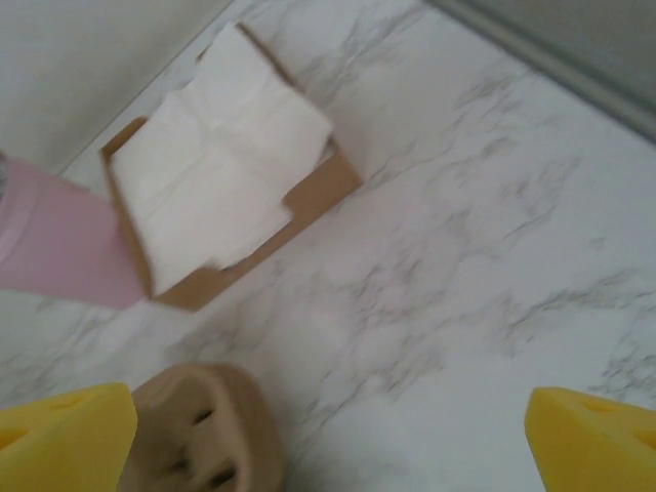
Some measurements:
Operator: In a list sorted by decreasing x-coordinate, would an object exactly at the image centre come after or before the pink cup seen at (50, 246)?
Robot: before
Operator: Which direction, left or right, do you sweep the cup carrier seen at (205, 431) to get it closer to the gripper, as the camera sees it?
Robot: right
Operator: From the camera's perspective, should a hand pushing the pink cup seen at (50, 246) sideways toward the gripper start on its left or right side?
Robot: left
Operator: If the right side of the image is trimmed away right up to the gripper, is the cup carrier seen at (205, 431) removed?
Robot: no
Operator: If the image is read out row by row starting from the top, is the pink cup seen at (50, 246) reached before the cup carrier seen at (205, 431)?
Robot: yes
